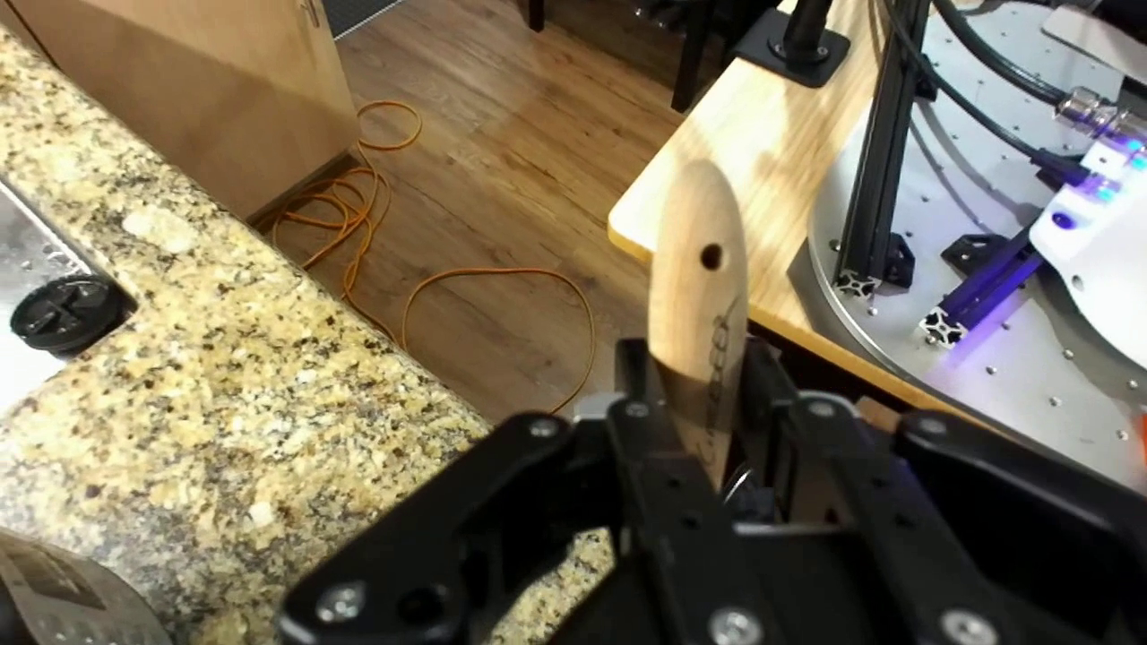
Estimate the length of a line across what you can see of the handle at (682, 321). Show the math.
Real span ≈ 2.2 cm
Edge pixels: (648, 319), (746, 326)
Span in the image = √((746 - 648)² + (326 - 319)²) = 98 px
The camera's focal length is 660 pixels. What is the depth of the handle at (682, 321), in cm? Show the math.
Depth = focal length × real span / span in the image = 660 × 2.2 / 98 = 14.8 cm
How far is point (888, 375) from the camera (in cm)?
42.6
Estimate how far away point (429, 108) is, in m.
1.802
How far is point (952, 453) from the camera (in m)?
0.112
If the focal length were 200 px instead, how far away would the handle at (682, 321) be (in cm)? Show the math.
Depth = focal length × real span / span in the image = 200 × 2.2 / 98 = 4.5 cm
